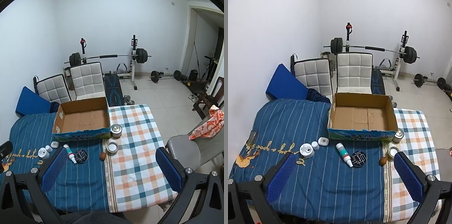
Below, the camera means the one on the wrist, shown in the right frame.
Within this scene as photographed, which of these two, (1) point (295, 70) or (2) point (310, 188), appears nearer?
(2) point (310, 188)

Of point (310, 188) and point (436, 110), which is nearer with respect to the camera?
point (310, 188)

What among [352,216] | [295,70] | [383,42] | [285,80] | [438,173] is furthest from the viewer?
[383,42]

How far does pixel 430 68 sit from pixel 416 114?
230.7 cm

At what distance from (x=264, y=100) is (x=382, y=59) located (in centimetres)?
219.4

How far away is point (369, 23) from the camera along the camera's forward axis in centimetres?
163.4

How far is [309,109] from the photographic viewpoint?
0.753 metres

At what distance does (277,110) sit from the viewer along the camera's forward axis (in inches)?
28.08

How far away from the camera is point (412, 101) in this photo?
6.050 ft

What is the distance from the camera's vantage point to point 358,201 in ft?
1.324

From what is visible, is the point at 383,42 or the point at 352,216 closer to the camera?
the point at 352,216

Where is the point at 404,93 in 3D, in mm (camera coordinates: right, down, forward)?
(1216, -368, 1984)

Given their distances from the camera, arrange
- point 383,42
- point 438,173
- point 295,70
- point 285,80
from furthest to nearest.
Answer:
point 383,42
point 295,70
point 285,80
point 438,173

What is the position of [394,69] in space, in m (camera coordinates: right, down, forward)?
(1.128, -0.909, 2.211)

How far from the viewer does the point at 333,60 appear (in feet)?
7.230

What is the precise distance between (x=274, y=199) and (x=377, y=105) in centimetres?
73.9

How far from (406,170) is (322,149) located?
542 mm

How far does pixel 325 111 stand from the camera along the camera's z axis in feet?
2.454

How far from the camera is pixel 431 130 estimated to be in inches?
56.05

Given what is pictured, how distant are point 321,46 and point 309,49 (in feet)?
2.012

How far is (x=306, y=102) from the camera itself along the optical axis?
794mm

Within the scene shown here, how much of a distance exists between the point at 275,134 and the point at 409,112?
88.4 centimetres

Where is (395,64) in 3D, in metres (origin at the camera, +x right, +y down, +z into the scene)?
(1.099, -0.957, 2.061)
